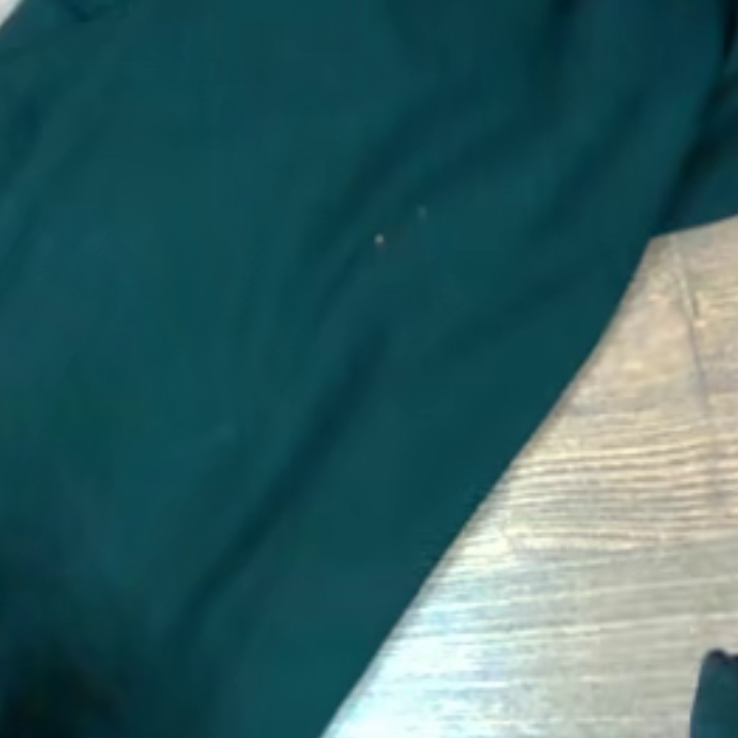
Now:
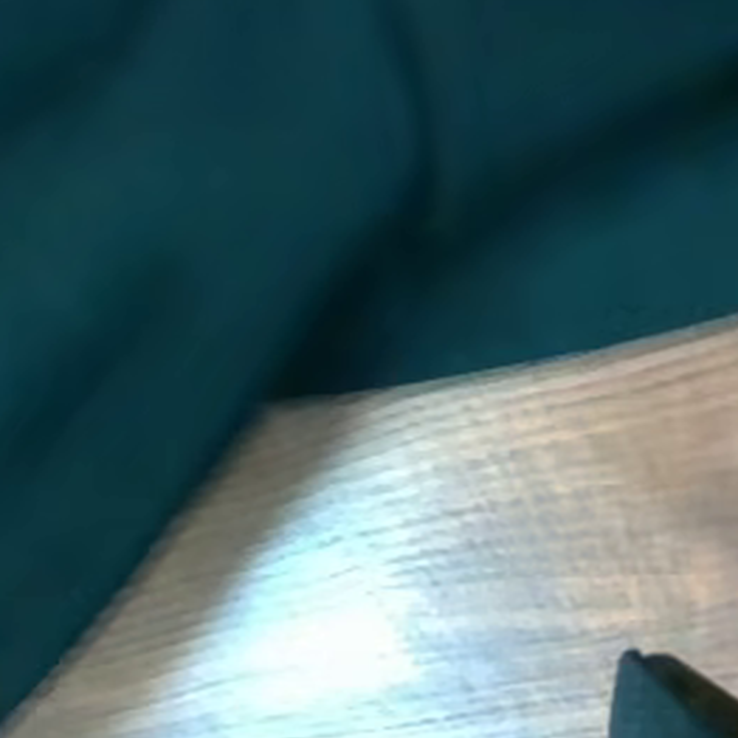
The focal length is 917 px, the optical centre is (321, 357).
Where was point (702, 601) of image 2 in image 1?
[665, 537]
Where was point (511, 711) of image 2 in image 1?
[565, 586]
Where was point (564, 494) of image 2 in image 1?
[606, 482]
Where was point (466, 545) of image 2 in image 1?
[553, 502]
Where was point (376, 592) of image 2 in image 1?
[501, 523]
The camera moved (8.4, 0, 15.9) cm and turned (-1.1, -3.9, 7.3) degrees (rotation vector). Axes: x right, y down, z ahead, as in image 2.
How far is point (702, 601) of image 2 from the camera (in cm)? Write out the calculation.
Match in image 1: (665, 537)
Lens distortion: small
Without the rotation = (665, 537) rotated by (1.1, 3.9, -7.3) degrees = (757, 474)
Shift in y = 474 − 601 = -127 px
Pixels from centre = 474 − 357 = 117 px
Depth = (focal length × move down − pixels from centre × move ahead) / shift = (917 × 0 − 117 × 15.9) / (-127) = (0 − 1860.3) / (-127) = -1860.3 / (-127) = 14.6 cm
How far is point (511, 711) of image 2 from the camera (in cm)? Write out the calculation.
Match in image 1: (565, 586)
Lens distortion: small
Without the rotation = (565, 586) rotated by (1.1, 3.9, -7.3) degrees = (659, 535)
Shift in y = 535 − 711 = -176 px
Pixels from centre = 535 − 357 = 178 px
Depth = (focal length × move down − pixels from centre × move ahead) / shift = (917 × 0 − 178 × 15.9) / (-176) = (0 − 2830.2) / (-176) = -2830.2 / (-176) = 16.1 cm
